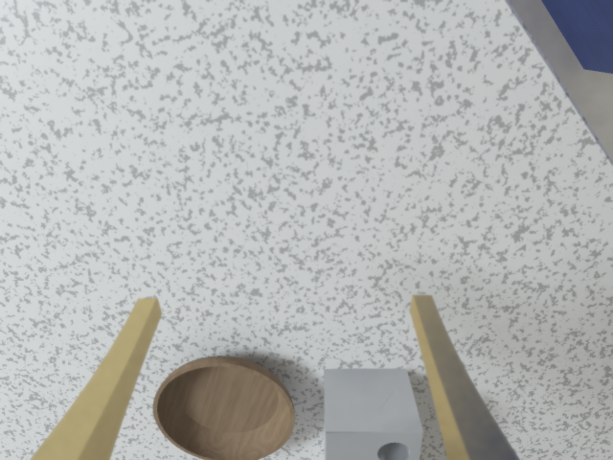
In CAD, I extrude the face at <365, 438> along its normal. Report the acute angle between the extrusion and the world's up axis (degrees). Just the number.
0
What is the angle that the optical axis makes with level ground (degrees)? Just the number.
64
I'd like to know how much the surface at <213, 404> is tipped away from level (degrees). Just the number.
0
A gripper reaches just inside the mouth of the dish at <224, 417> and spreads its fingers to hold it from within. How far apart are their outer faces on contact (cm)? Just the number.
8.8
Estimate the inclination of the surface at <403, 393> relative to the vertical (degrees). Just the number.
0
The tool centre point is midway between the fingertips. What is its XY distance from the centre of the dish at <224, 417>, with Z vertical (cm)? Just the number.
14.8
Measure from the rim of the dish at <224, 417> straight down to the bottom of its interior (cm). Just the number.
1.5
